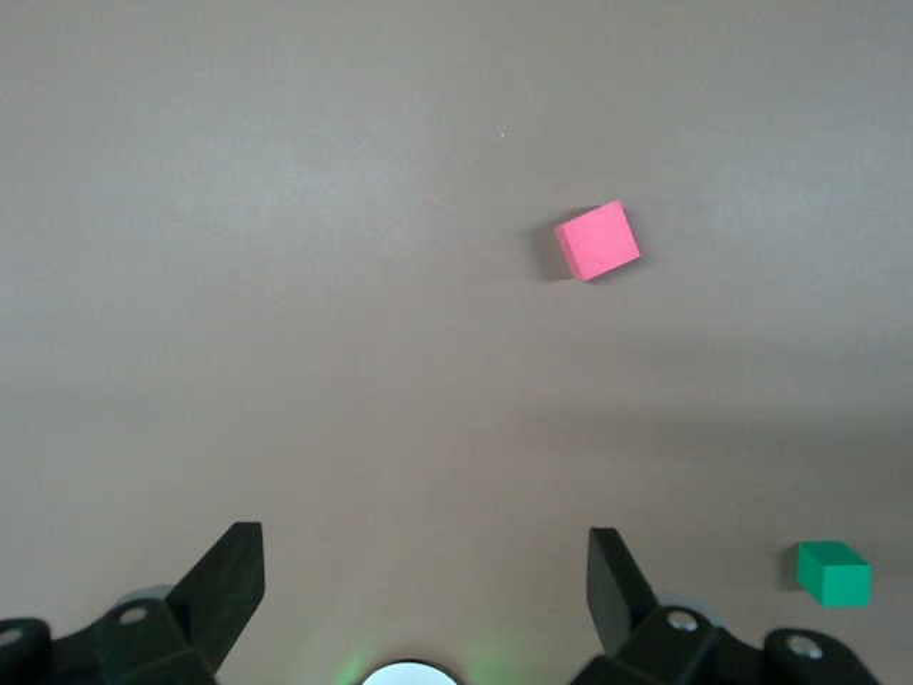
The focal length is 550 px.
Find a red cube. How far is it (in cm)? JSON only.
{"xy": [597, 239], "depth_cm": 53.4}
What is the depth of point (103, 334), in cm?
63.6
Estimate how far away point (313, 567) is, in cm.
67.3
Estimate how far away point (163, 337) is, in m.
0.633
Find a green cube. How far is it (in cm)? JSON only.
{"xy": [832, 574], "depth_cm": 59.2}
